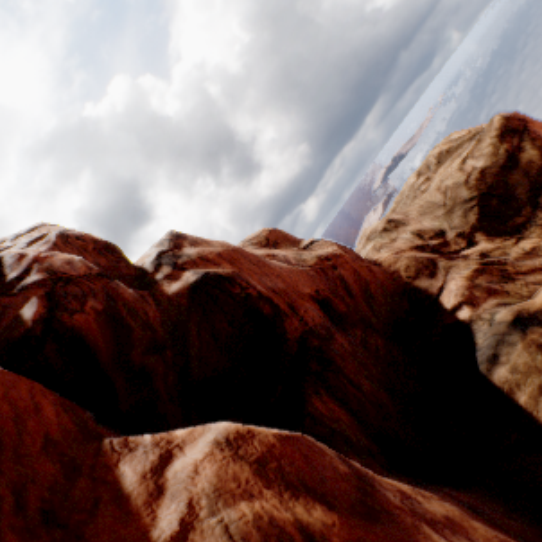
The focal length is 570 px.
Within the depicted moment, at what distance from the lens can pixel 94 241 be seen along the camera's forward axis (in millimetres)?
12043

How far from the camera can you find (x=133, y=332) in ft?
30.7

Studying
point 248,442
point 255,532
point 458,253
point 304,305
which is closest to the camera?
point 255,532

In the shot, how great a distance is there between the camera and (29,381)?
5.99 m

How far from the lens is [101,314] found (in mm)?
8895

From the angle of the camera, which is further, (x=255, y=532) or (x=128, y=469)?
(x=128, y=469)

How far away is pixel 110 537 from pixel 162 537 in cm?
48

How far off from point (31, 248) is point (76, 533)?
7632 mm

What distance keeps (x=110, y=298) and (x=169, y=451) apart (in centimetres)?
438

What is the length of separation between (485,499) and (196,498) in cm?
489

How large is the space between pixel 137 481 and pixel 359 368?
6908 millimetres

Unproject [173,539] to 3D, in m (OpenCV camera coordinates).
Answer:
(-0.76, 2.10, 4.51)

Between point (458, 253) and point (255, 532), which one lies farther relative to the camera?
point (458, 253)

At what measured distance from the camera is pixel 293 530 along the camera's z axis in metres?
4.46

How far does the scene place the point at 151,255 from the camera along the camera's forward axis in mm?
12353

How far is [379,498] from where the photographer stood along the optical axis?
556 cm

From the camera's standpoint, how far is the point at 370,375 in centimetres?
1166

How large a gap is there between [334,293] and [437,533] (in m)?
8.58

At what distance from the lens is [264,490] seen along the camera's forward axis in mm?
4893

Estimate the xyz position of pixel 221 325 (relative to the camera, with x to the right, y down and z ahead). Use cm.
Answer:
(-84, 94, 982)

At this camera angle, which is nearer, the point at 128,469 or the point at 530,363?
the point at 128,469

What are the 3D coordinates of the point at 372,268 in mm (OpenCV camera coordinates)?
(2749, -70, 15513)

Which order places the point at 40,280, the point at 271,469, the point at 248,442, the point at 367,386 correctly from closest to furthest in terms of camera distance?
1. the point at 271,469
2. the point at 248,442
3. the point at 40,280
4. the point at 367,386
